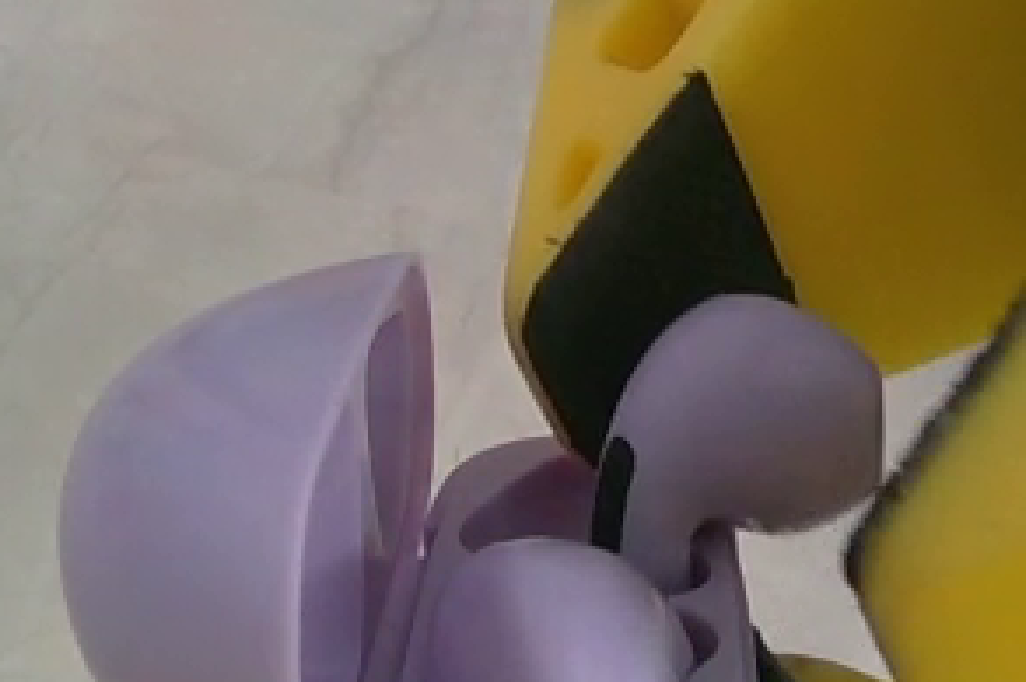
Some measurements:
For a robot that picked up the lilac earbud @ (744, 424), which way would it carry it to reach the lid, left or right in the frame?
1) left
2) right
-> 1
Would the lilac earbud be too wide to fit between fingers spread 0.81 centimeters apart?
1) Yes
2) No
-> 1
